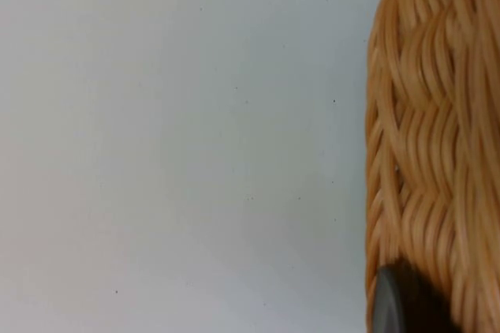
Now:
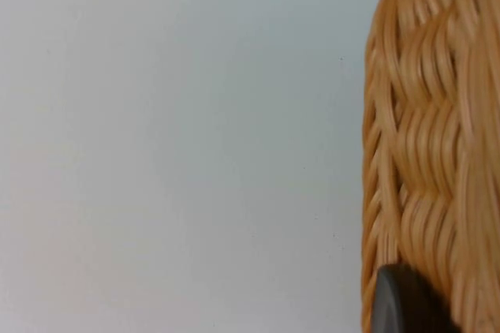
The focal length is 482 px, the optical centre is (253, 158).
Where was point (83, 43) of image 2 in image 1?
out of view
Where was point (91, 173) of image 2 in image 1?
out of view
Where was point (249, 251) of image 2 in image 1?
[140, 105]
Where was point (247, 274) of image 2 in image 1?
[139, 130]
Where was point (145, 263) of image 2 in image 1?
[11, 120]
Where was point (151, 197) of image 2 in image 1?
[10, 42]
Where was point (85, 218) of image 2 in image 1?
out of view
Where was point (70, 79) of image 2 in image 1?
out of view
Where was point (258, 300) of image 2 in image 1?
[154, 157]
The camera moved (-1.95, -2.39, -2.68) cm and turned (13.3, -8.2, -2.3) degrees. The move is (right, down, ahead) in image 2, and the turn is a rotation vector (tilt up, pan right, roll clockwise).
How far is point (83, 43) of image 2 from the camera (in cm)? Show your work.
Match in image 1: out of view, so can't triangulate
Depth by eye ≈ 27.3 cm
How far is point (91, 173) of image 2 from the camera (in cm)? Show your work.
Match in image 1: out of view, so can't triangulate
Depth by eye ≈ 25.9 cm
